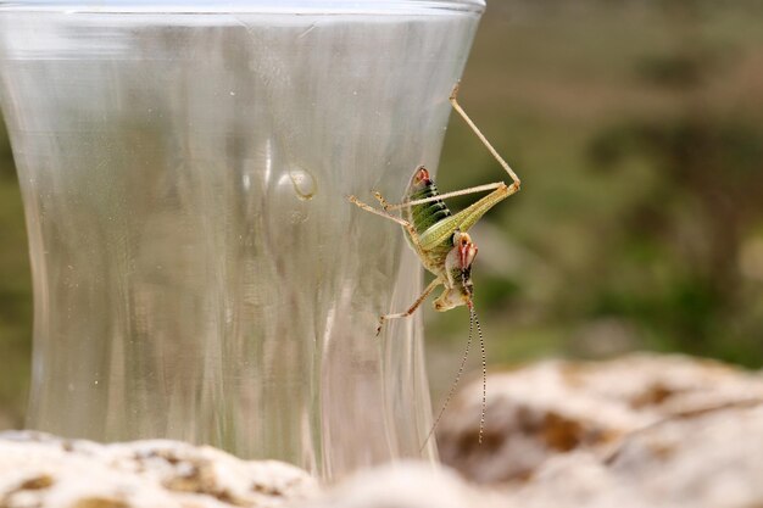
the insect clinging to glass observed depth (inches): 10.1
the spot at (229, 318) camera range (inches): 9.4
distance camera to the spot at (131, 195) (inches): 9.5
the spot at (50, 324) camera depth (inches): 9.9
